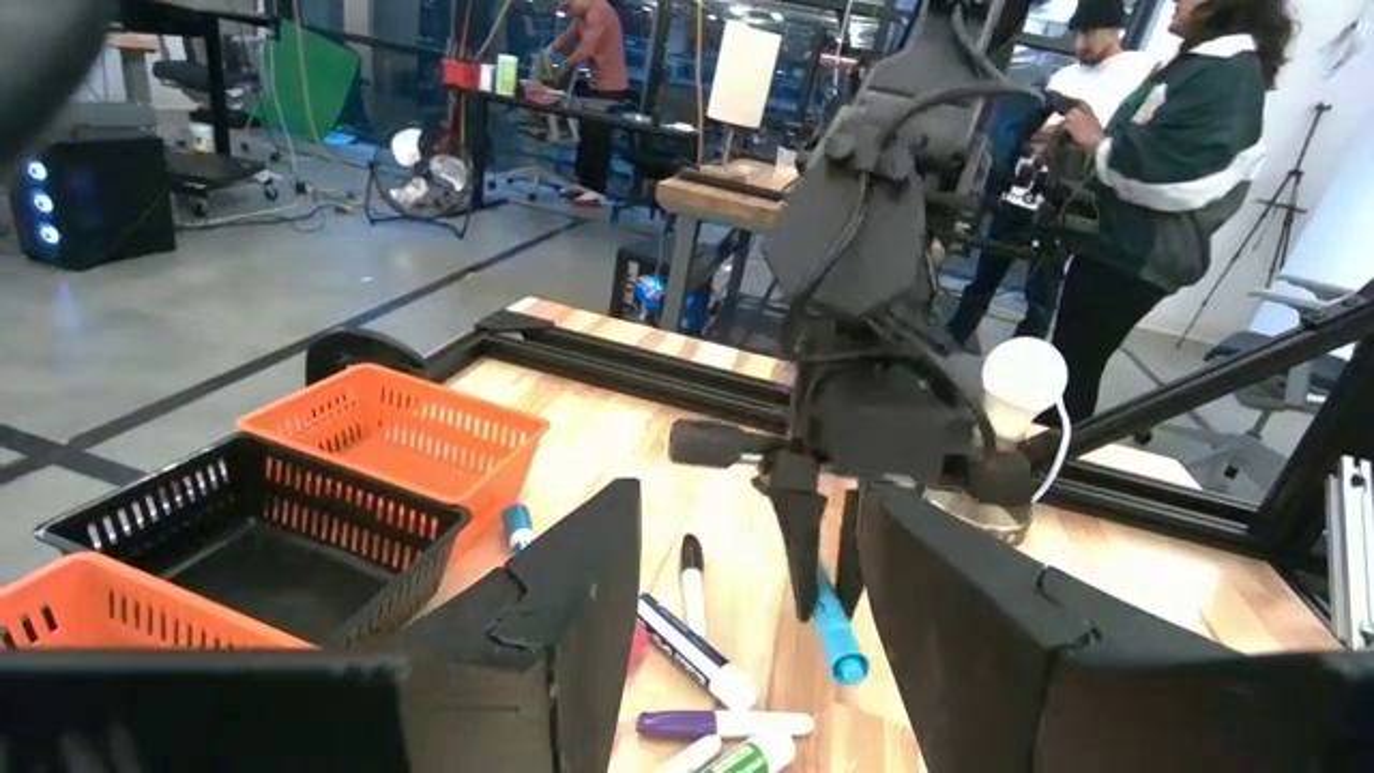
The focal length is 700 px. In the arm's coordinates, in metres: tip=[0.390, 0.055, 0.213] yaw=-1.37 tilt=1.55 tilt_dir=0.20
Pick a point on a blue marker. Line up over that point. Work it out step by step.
Blue marker: at (846, 662)
Where the gripper would land: below the image
Gap right in the image ≈ 0.089 m
Gap up in the image ≈ 0.173 m
Image right, in the arm's axes = (cos(yaw), sin(yaw)) = (cos(-1.37), sin(-1.37)) = (0.199, -0.980)
Image up, in the arm's axes = (-sin(yaw), cos(yaw)) = (0.980, 0.199)
Move = gap right × image right + gap up × image up = 0.089 × (0.199, -0.980) + 0.173 × (0.980, 0.199) = (0.187, -0.053) m
New position = tip + move = (0.390, 0.055) + (0.187, -0.053) = (0.577, 0.002) m
Distance to move = √(0.187² + (-0.053)²) = 0.194 m
Lined up before the move (within 0.02 m)? 0.194 ≥ 0.02, so no
